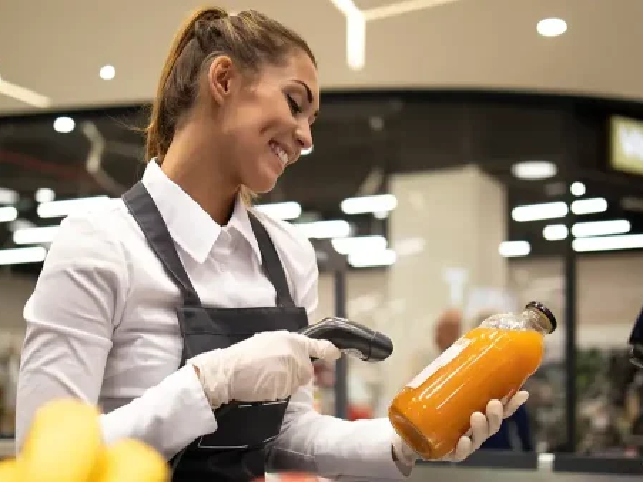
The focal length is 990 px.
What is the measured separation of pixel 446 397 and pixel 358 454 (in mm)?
277

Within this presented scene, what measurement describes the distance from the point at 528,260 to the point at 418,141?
1.19m

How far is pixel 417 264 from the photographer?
286 inches

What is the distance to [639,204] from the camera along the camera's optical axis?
7372 millimetres

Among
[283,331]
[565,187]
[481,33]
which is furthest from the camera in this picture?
[565,187]

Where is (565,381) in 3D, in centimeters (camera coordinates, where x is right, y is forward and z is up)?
(174, 698, -100)

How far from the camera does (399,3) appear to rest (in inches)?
210

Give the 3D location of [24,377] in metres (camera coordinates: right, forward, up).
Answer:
(-0.36, 1.21, -0.16)

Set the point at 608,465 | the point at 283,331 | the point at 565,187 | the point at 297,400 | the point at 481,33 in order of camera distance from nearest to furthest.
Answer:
the point at 283,331 < the point at 297,400 < the point at 608,465 < the point at 481,33 < the point at 565,187

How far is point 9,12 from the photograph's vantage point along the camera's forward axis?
547 centimetres

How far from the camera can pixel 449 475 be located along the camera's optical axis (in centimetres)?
240

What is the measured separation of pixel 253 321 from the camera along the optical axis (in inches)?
53.2

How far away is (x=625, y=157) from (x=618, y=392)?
5.67 feet

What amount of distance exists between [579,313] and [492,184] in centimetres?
113

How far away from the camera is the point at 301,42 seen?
1463mm

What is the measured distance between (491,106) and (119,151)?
2.88 m

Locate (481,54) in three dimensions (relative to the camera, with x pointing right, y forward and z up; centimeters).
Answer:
(101, 621, 118)

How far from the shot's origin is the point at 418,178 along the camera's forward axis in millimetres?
7366

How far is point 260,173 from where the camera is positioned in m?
1.38

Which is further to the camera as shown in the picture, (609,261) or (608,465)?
(609,261)

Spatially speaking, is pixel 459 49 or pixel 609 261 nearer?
pixel 459 49

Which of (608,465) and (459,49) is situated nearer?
(608,465)

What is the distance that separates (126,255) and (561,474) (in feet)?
4.12
